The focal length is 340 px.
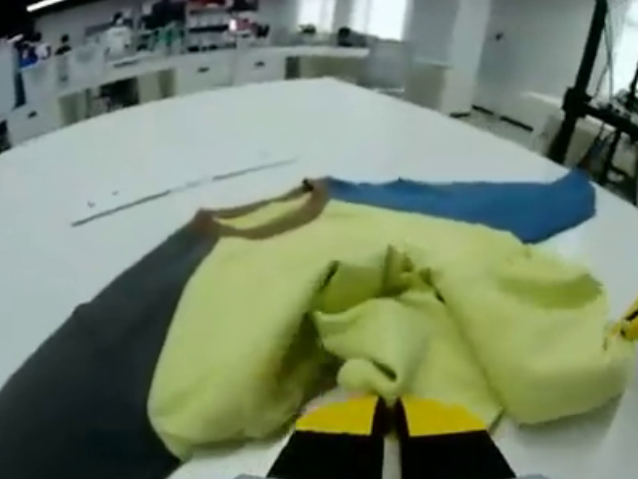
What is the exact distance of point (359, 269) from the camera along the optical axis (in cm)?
19.8

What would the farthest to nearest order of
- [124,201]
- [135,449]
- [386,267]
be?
[124,201] → [386,267] → [135,449]

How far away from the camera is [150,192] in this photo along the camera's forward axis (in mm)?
355

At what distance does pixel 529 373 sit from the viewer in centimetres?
13.5

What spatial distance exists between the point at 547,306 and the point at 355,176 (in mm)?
266

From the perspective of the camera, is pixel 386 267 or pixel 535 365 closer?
pixel 535 365

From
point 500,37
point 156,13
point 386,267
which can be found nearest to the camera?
point 386,267

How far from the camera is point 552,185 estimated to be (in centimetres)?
40.4

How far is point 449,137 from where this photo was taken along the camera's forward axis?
561 millimetres

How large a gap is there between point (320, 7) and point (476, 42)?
3026 mm

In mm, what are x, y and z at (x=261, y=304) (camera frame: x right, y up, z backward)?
(-36, -39, -204)

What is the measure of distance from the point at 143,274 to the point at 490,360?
24.6 centimetres

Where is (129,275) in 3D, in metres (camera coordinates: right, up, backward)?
(-0.152, -0.026, -0.239)

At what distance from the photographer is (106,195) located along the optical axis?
35.1 cm

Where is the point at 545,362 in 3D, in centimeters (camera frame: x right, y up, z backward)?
(11.0, -6.2, -13.4)

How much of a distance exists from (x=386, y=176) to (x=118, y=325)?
324mm

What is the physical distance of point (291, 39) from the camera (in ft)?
14.70

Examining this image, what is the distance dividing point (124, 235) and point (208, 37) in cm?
563.1

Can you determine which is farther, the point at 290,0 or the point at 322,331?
the point at 290,0

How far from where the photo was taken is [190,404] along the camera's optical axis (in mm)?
144

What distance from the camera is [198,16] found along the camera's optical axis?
173.35 inches

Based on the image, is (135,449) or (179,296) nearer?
(135,449)

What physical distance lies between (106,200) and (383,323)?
1.132ft
